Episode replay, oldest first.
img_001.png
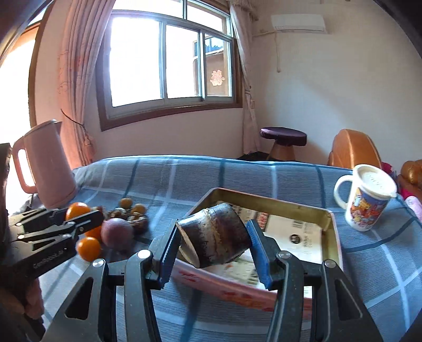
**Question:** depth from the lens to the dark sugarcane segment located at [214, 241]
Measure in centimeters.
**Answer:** 9.4 cm

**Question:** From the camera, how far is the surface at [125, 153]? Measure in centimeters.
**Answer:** 111.5 cm

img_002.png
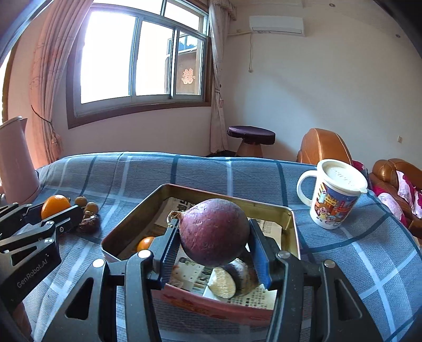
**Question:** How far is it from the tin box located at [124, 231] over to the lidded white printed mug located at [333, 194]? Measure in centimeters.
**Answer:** 29.2 cm

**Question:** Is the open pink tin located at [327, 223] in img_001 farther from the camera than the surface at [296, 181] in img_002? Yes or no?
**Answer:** No

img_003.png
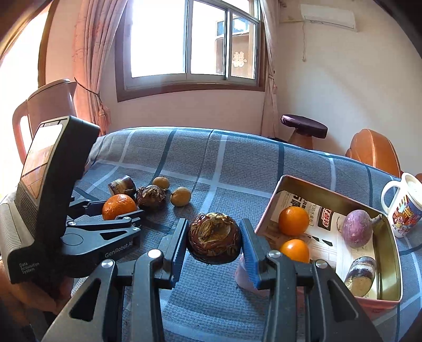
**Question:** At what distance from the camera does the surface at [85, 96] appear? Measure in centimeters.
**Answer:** 60.2 cm

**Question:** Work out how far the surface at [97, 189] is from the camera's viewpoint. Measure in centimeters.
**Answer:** 23.6 cm

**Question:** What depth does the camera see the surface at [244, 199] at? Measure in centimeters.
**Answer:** 23.7 cm

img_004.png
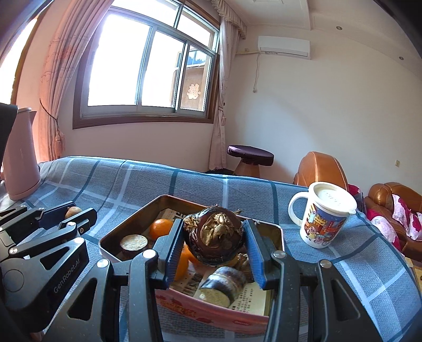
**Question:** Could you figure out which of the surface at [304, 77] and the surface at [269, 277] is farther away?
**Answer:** The surface at [304, 77]

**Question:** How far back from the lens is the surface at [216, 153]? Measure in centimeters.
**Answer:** 237.6 cm

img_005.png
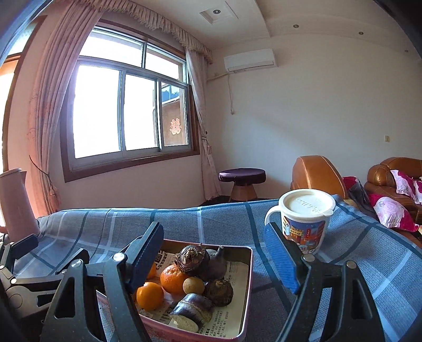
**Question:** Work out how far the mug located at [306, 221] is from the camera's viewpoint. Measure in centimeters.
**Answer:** 19.8 cm

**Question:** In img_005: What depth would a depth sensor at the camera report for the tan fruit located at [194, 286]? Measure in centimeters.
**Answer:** 15.8 cm

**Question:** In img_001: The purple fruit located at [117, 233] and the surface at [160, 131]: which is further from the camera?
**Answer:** The surface at [160, 131]

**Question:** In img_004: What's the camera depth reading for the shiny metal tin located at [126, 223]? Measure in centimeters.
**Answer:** 18.6 cm

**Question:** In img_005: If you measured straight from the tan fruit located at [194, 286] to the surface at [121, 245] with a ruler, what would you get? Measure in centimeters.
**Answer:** 21.8 cm

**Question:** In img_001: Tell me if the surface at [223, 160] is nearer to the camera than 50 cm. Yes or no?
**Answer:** Yes

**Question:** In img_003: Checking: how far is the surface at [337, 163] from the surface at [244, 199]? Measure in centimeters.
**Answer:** 19.4 cm

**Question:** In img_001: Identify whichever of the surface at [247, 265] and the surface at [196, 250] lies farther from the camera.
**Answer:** The surface at [247, 265]

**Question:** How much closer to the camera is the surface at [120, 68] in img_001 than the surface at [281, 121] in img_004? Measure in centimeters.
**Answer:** 118.8 cm

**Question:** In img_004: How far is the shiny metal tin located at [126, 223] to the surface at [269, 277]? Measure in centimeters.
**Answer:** 18.6 cm

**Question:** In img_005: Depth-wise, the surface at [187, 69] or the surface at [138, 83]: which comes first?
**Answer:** The surface at [138, 83]

